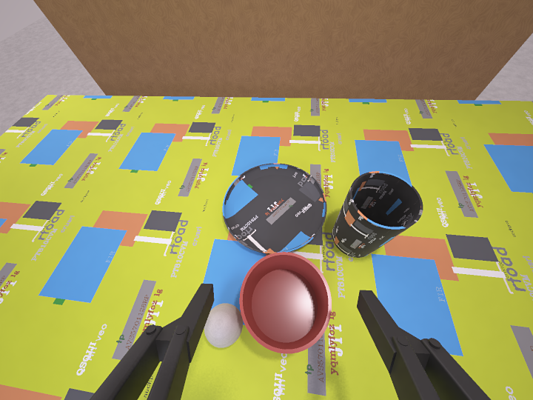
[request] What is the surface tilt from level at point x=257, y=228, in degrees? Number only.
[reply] 0
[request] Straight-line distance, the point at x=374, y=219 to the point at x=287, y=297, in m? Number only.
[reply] 0.16
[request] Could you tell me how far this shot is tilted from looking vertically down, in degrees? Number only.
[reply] 32
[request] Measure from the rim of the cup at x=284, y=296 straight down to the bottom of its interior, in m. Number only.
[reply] 0.06
